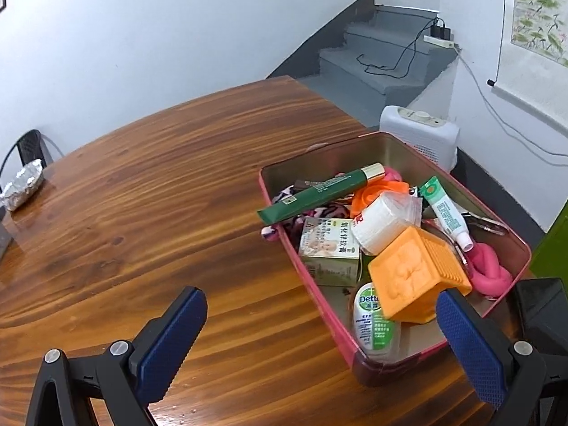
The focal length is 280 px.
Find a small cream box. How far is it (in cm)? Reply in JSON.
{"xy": [332, 252], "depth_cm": 22.2}
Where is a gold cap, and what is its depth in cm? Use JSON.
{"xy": [374, 172], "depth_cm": 25.9}
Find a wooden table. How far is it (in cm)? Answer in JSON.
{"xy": [145, 207], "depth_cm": 35.7}
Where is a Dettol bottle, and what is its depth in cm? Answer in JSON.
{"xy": [372, 320], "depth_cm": 19.8}
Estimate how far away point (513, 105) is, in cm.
88.9
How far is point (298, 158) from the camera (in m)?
0.314
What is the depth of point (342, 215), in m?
0.257
